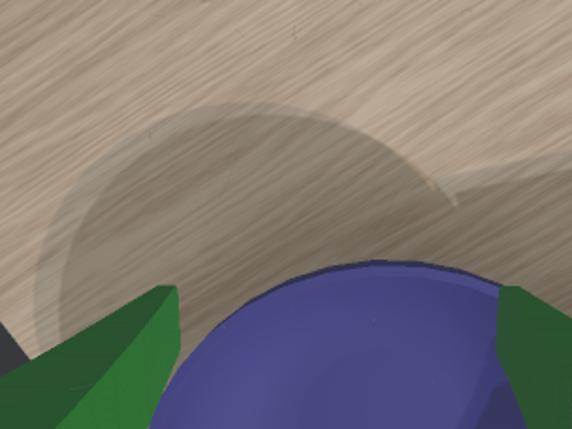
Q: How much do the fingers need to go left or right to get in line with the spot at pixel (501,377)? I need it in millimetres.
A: 58 millimeters to the right or so.
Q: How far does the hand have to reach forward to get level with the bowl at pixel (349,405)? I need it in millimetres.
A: 81 millimeters forward.
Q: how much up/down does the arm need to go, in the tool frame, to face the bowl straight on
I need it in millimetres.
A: Moving 76 millimeters down aligns it.
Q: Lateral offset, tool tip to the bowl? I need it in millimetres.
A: About 4 millimeters to the right, I think.
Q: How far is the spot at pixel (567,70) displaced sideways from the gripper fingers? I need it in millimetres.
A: Probably 76 millimeters to the right.
